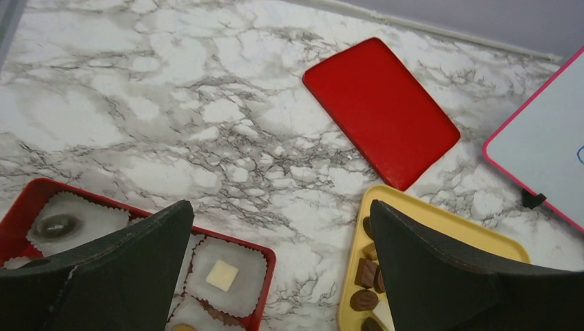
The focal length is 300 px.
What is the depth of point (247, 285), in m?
0.339
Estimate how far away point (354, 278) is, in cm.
39.2
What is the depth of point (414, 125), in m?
0.521
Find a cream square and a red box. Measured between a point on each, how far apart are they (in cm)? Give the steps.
Cream square: at (222, 275), depth: about 33.1 cm
Red box: at (43, 187), depth: about 29.1 cm
Gap in the image plane: about 19.4 cm
Depth gap = 33.1 - 29.1 = 4.0 cm
Distance = sqrt(gap in the image plane^2 + depth gap^2) = sqrt(19.4^2 + 4.0^2) = 19.8 cm
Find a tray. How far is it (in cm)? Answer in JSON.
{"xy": [436, 218], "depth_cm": 46.6}
